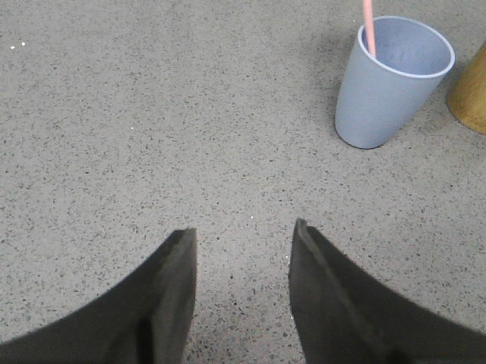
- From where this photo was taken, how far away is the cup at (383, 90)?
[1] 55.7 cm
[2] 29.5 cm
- 2
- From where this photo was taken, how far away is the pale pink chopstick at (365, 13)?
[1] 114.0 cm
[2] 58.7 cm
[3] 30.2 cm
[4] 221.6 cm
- 3
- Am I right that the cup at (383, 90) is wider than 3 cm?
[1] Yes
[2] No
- 1
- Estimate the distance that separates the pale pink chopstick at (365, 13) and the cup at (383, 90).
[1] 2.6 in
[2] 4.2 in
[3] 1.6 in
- 1
